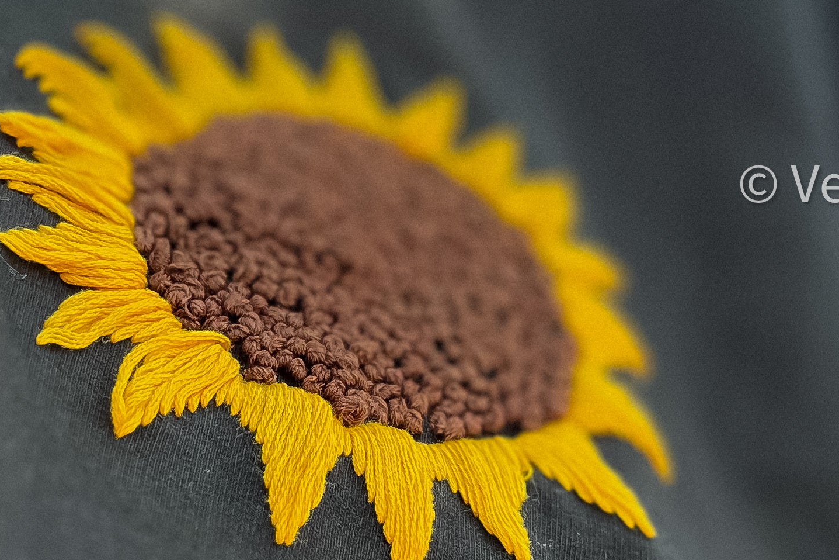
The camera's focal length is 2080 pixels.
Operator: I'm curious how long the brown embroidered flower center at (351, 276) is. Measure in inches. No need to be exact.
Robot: approx. 2 inches
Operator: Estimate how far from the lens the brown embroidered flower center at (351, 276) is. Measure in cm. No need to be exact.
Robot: approx. 20 centimetres
